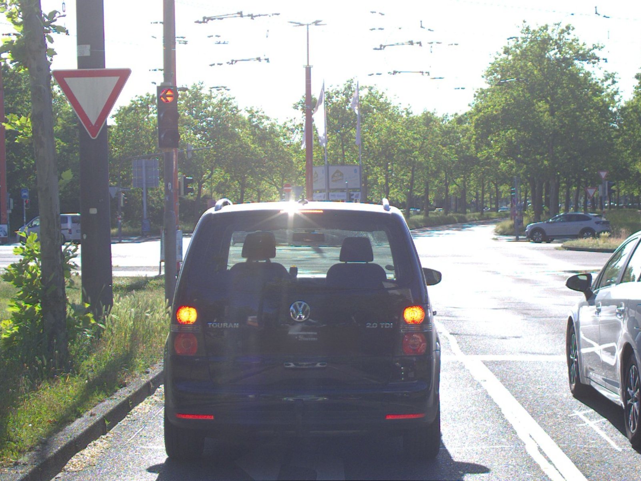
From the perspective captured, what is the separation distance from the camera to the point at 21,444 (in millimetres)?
8343

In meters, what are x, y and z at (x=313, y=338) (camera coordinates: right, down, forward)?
(-0.04, 0.57, 8.03)

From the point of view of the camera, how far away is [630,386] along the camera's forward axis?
9383mm

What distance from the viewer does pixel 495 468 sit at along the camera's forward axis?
8448 mm

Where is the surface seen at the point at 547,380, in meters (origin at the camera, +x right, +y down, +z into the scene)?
(2.17, 1.33, 13.11)

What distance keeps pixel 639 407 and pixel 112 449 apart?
354cm

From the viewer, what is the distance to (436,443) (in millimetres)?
8052

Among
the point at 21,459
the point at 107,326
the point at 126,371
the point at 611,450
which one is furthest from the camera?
the point at 107,326

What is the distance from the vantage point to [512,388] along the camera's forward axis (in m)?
12.3

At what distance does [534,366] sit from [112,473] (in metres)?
6.88

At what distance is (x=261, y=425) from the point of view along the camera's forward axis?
7996mm

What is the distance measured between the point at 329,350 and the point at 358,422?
1.50 feet

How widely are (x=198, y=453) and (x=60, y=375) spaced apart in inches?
145

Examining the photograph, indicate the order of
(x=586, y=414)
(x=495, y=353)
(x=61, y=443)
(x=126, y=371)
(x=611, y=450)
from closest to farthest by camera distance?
(x=61, y=443) → (x=611, y=450) → (x=586, y=414) → (x=126, y=371) → (x=495, y=353)

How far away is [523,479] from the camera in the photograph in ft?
26.5

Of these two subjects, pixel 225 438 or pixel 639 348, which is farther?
pixel 639 348

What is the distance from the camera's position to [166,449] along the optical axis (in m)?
8.86

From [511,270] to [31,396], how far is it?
102 feet

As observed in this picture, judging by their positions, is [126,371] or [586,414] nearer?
[586,414]

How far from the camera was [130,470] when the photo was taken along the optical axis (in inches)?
330

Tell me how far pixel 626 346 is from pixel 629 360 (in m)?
0.22

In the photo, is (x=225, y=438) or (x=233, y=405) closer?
(x=233, y=405)

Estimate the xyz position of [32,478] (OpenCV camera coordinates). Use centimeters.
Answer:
(-155, 127, 741)
